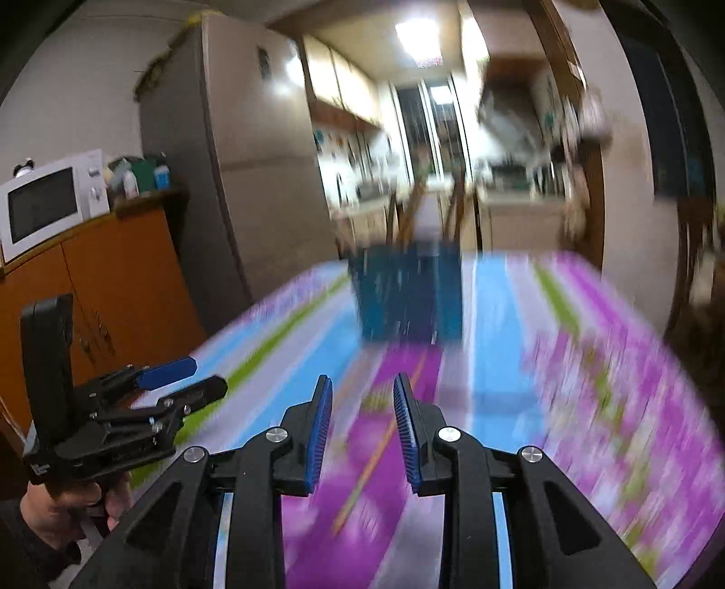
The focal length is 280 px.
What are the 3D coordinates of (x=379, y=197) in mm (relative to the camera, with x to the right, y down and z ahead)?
(209, -1227, 2912)

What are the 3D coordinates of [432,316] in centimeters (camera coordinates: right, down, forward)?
(8.7, 1.0, 33.5)

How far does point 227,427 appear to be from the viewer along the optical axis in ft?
0.905

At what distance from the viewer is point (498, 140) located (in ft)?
8.000

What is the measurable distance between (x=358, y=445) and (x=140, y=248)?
89.8cm

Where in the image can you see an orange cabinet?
[91,281]

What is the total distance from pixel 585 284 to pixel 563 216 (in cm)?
107.1

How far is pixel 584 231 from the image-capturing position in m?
0.987

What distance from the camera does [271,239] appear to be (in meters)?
0.917

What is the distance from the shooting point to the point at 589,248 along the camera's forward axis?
1.007 meters

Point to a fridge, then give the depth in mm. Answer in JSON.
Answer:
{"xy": [218, 181], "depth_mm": 711}

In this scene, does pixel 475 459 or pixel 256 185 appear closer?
pixel 475 459

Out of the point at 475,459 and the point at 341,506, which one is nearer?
the point at 475,459

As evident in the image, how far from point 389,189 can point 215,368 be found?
2.985 metres

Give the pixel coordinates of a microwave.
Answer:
(50,204)

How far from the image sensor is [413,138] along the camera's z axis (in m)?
2.916

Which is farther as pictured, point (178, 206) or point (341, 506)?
point (178, 206)

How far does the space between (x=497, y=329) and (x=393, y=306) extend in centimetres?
15.4

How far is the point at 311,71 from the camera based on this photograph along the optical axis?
138.3 centimetres

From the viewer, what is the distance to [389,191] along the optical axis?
2.959 m
